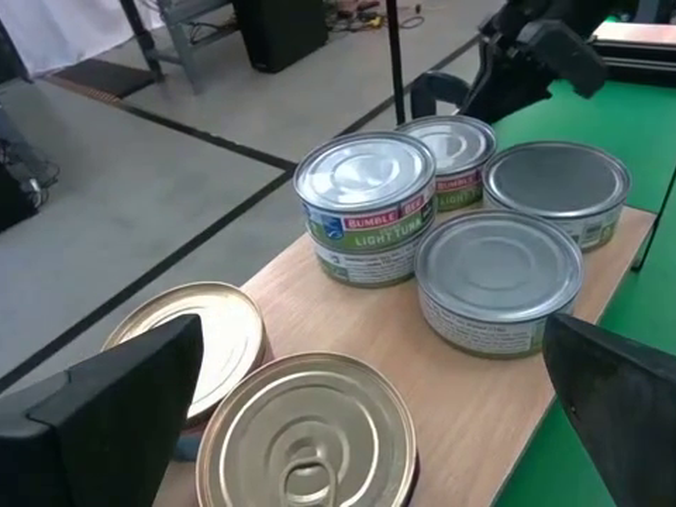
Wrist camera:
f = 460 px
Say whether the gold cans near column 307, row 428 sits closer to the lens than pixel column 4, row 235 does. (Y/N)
Y
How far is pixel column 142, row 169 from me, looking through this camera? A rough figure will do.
245 centimetres
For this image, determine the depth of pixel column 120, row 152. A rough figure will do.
267 centimetres
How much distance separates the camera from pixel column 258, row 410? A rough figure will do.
19 centimetres
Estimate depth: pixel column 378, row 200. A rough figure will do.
25 centimetres
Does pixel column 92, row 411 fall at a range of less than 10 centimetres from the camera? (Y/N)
Y
